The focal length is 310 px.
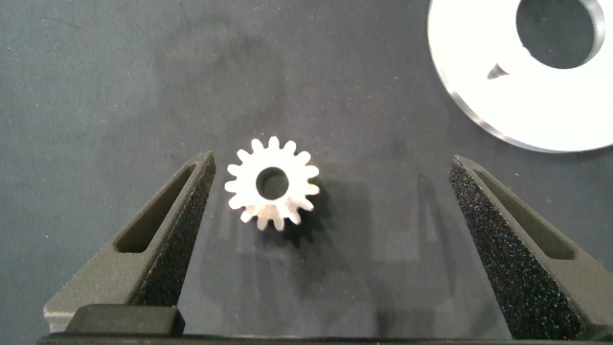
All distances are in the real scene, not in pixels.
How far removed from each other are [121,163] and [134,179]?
1.1 centimetres

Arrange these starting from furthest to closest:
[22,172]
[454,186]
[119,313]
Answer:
[22,172] > [454,186] > [119,313]

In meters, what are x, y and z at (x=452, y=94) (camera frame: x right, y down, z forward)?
(0.079, -0.042, 0.168)

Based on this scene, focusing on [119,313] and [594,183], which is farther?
[594,183]

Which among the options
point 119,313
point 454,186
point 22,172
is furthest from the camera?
point 22,172

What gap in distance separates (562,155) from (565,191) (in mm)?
19

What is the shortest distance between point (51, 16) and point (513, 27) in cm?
25.2

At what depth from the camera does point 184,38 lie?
0.555 ft

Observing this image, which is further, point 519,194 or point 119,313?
point 519,194

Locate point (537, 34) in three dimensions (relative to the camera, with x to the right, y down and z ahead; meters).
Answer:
(0.131, -0.078, 0.174)

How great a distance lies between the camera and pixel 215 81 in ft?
0.549

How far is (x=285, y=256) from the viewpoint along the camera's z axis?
160mm

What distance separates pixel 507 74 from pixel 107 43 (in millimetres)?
216

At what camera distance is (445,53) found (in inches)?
6.54

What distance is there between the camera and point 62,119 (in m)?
0.164

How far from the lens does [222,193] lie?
162 millimetres

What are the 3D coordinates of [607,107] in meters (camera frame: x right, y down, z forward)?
(0.158, -0.034, 0.162)

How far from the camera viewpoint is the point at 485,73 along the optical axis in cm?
16.4

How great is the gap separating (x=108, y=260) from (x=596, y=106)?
22.5 centimetres

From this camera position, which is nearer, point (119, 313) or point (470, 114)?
point (119, 313)

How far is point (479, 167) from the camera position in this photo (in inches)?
4.53

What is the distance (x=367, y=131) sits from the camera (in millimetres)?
167

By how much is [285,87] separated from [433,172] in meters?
0.091
